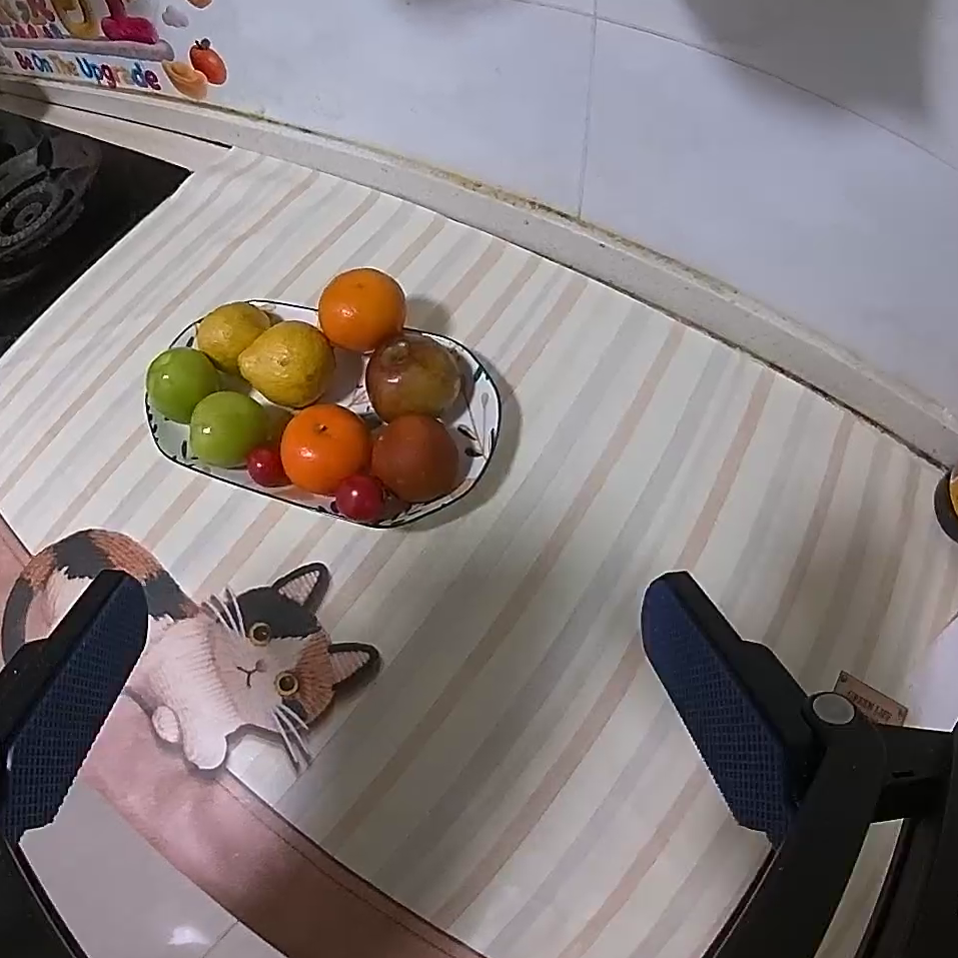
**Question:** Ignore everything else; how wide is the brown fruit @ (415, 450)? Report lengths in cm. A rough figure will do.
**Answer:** 6

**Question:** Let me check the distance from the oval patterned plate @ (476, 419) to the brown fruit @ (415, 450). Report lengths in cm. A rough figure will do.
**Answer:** 7

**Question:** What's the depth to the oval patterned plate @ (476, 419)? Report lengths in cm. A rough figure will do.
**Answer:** 43

